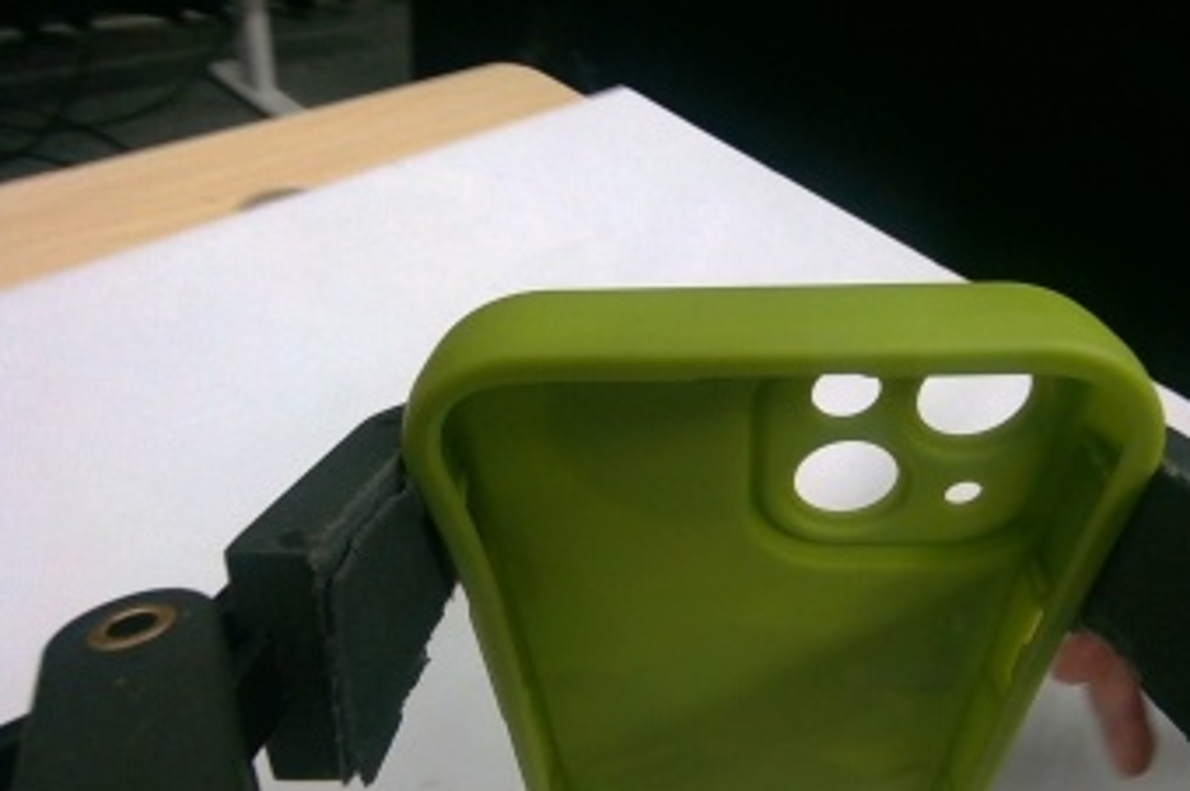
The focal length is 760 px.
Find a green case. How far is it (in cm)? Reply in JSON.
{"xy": [768, 645], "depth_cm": 10.1}
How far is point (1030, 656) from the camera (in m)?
0.09
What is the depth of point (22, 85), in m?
1.47
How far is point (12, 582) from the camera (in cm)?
20.9
